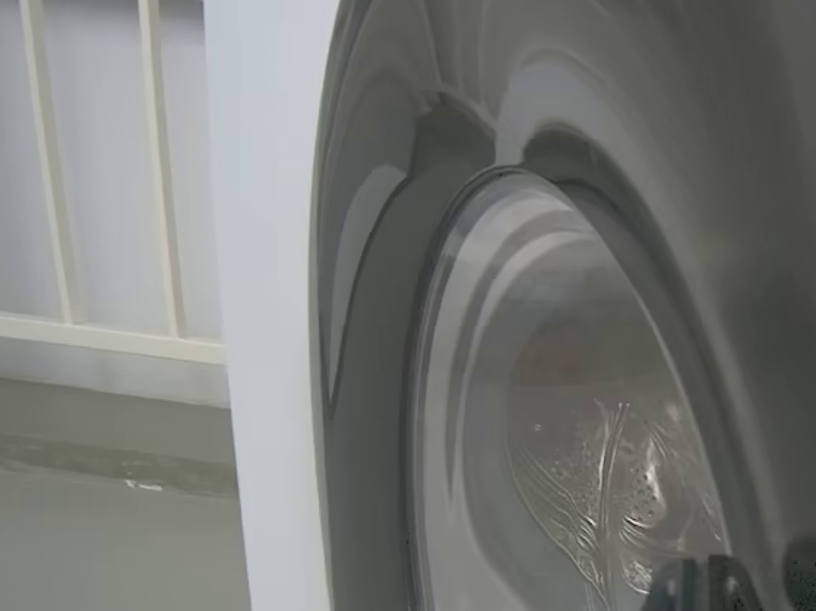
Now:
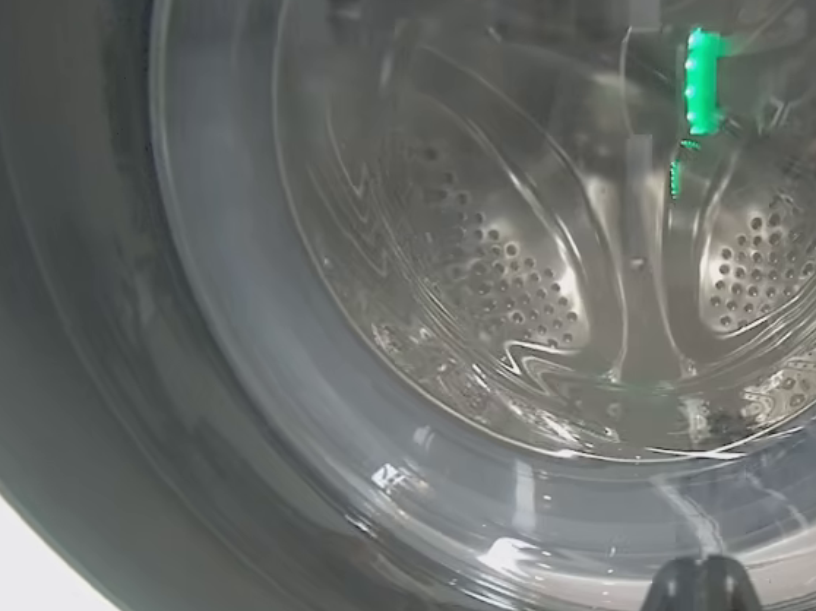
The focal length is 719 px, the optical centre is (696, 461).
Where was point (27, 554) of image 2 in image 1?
out of view
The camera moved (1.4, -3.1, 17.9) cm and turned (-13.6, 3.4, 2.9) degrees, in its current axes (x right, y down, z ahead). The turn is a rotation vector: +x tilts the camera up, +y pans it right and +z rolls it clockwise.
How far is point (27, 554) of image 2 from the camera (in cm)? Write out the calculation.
In image 1: out of view, so can't triangulate
Estimated depth: about 30.7 cm
